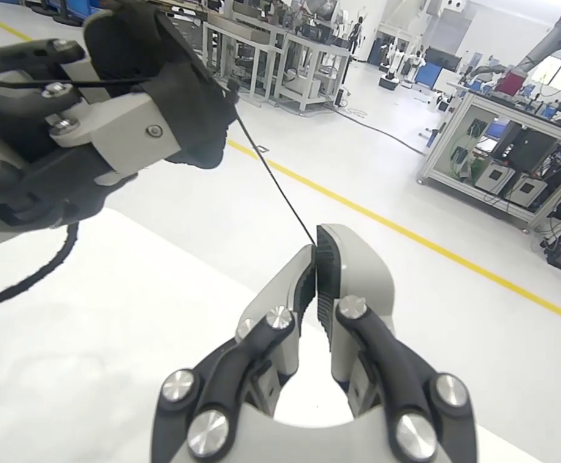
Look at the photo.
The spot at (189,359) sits 36.1 cm from the camera.
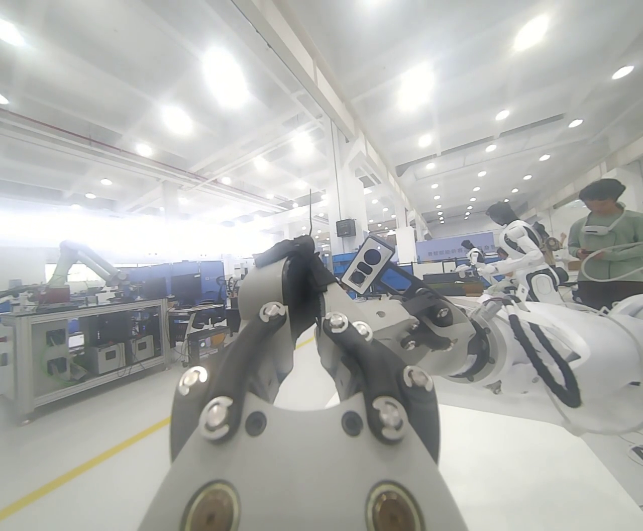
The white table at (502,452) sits 49.0 cm from the camera.
